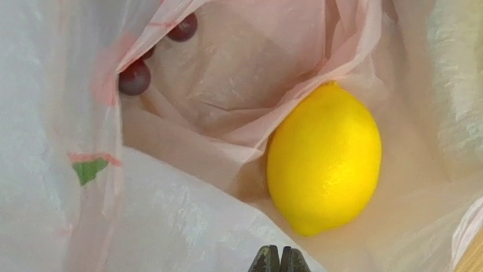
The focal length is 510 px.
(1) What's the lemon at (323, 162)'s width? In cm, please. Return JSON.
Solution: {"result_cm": 7.7}
